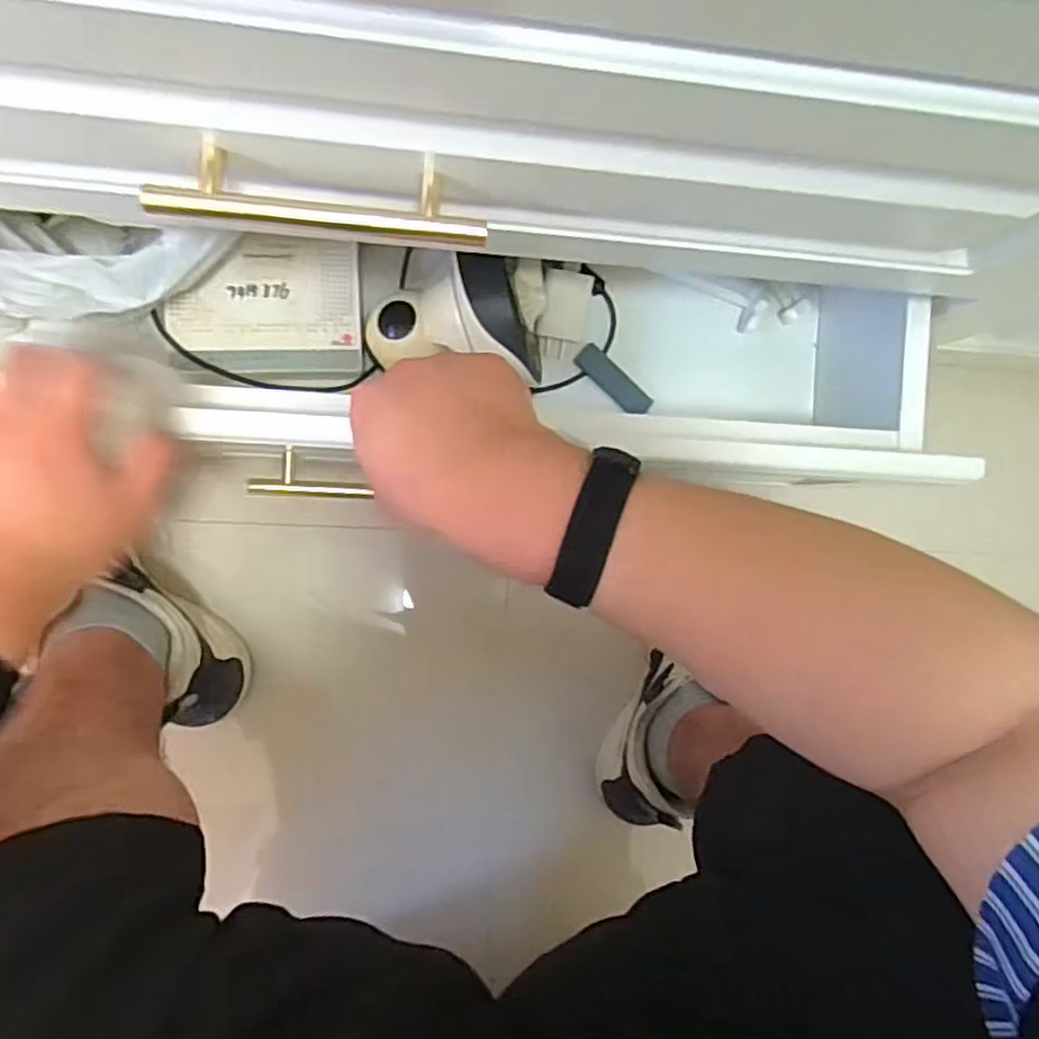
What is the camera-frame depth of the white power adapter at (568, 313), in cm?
60.0
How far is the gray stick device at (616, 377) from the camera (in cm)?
61.2
